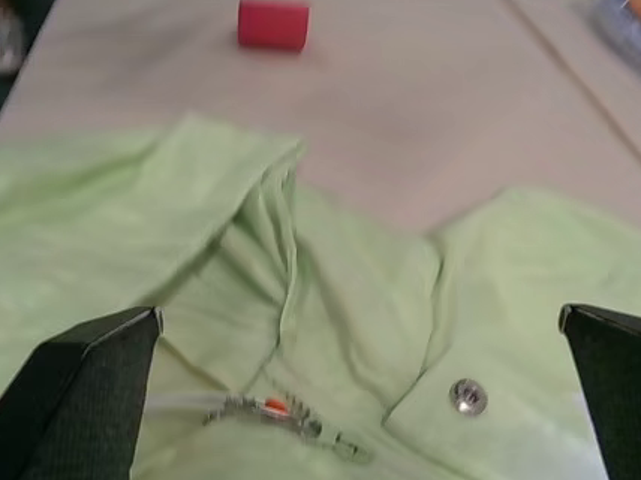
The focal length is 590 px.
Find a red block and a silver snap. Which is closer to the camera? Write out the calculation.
Red block: pixel (268, 23), depth: about 40.6 cm
Silver snap: pixel (468, 398), depth: about 21.2 cm
Comparison: 21.2 < 40.6
Closer: silver snap
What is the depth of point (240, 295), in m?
0.235
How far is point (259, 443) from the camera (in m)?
0.186
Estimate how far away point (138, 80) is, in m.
0.383
